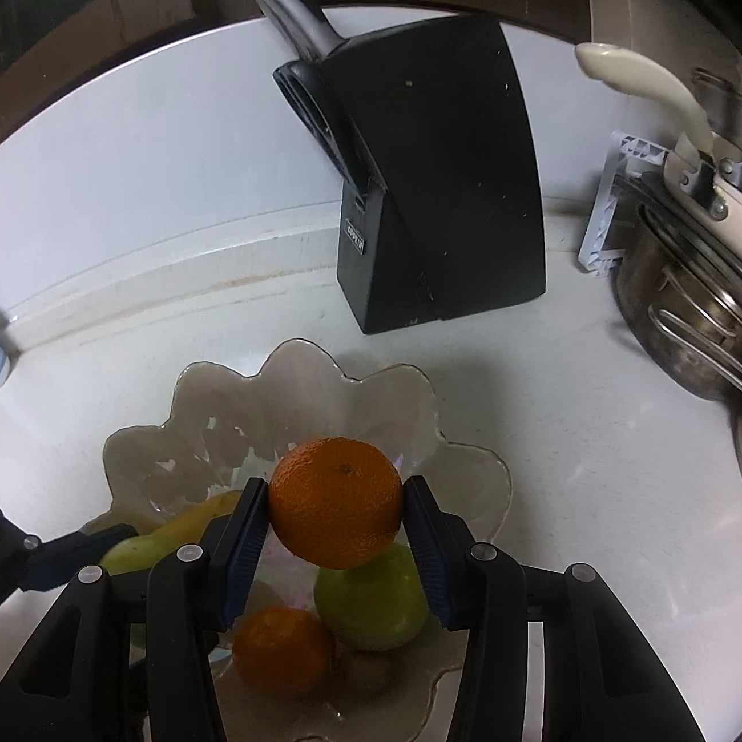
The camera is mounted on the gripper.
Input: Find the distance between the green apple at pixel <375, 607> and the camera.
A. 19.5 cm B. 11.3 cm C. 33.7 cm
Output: B.
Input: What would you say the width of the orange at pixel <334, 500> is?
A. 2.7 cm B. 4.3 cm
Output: B.
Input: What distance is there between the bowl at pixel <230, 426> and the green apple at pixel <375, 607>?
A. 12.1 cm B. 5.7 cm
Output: A.
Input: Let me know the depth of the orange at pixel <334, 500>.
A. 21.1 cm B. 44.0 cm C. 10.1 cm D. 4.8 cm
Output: C.
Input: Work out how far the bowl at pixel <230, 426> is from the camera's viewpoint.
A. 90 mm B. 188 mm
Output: B.
